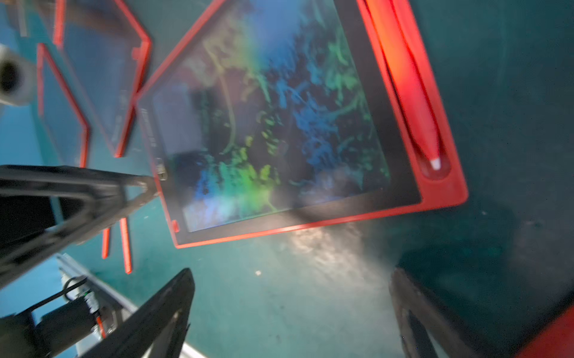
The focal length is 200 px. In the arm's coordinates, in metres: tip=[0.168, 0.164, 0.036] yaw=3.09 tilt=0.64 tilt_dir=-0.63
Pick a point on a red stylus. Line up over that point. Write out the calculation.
Red stylus: pixel (419, 117)
Going straight down, the gripper lands at: (321, 256)
Offset right in the picture ≈ 0.042 m
Offset up in the picture ≈ 0.072 m
Picture right, in the arm's axes = (cos(yaw), sin(yaw)) = (cos(3.09), sin(3.09)) = (-0.999, 0.052)
Picture up, in the arm's axes = (-sin(yaw), cos(yaw)) = (-0.052, -0.999)
Move = offset right × picture right + offset up × picture up = 0.042 × (-0.999, 0.052) + 0.072 × (-0.052, -0.999) = (-0.046, -0.070) m
Goal = tip + move = (0.168, 0.164) + (-0.046, -0.070) = (0.122, 0.094) m
Length of the move = √((-0.046)² + (-0.070)²) = 0.084 m
Lined up already (within 0.02 m)? 0.084 ≥ 0.02, so no
